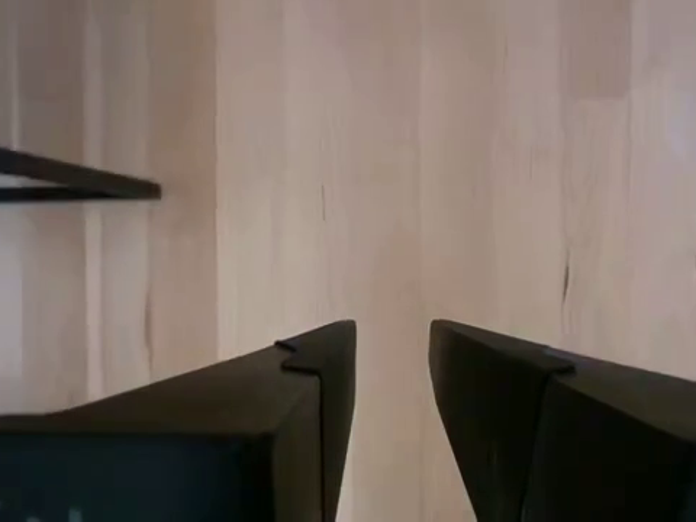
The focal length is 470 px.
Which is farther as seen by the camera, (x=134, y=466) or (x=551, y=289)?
(x=551, y=289)

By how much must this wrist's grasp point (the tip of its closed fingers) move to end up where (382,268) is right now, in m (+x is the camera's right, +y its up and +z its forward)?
(0.012, 0.015, 0.206)

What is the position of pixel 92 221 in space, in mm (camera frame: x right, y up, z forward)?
(-176, 27, 321)

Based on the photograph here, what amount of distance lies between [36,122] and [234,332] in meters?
0.198

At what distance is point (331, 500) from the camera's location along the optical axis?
0.072m

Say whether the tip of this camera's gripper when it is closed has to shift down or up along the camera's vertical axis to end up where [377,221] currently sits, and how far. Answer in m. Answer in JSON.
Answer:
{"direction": "up", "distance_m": 0.047}

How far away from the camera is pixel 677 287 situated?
1.010 ft

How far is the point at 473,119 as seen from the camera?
31.1 cm

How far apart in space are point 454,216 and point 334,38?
5.66 inches

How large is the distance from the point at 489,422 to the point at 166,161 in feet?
0.986

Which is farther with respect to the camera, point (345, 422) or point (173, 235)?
point (173, 235)

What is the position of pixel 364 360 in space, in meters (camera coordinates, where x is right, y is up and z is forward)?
(0.011, -0.067, 0.317)

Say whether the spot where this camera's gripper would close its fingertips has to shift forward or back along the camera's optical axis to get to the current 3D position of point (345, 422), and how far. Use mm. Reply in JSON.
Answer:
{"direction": "back", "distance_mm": 23}

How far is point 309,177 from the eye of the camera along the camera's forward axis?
0.316 meters

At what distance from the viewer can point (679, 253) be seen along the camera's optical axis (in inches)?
12.09

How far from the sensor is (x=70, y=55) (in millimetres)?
320

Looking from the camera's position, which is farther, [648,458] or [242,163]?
[242,163]

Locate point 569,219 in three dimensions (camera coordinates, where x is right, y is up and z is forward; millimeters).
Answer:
(147, 27, 310)

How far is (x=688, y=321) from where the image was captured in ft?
1.010

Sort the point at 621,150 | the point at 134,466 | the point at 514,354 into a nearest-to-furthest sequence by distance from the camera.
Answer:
the point at 134,466, the point at 514,354, the point at 621,150

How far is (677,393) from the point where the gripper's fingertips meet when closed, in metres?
0.063

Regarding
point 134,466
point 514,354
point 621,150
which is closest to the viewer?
point 134,466

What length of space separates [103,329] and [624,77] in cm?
38.9

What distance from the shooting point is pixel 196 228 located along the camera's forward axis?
0.319 meters

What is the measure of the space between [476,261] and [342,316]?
9.7 centimetres

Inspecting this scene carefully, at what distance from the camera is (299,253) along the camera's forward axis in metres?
0.317

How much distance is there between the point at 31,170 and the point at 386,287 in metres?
0.206
